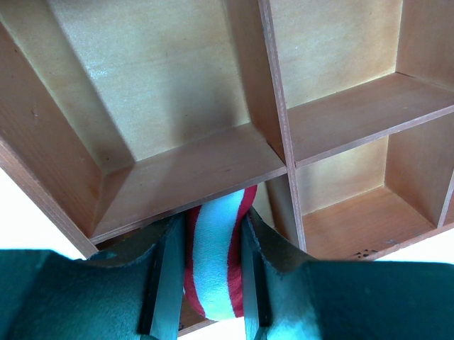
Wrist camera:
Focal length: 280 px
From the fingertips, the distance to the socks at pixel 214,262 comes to 3.9cm.
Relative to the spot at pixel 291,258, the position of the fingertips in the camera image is higher.
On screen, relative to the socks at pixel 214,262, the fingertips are higher.
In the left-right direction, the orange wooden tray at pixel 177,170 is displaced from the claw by 1.6cm to the left.
